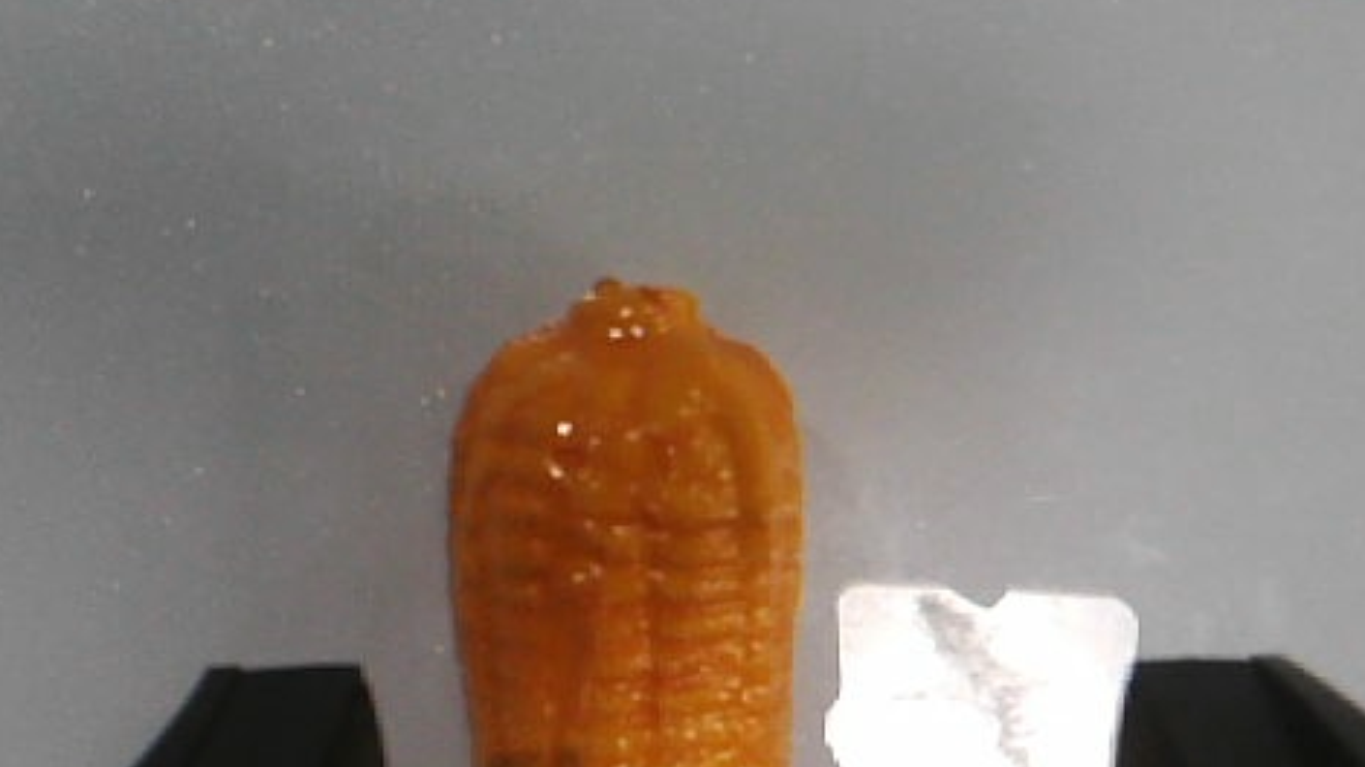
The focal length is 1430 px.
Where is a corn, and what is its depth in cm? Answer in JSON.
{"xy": [622, 448], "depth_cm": 16.4}
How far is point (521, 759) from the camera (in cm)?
16.8
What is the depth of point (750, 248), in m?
0.203
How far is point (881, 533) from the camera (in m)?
0.207
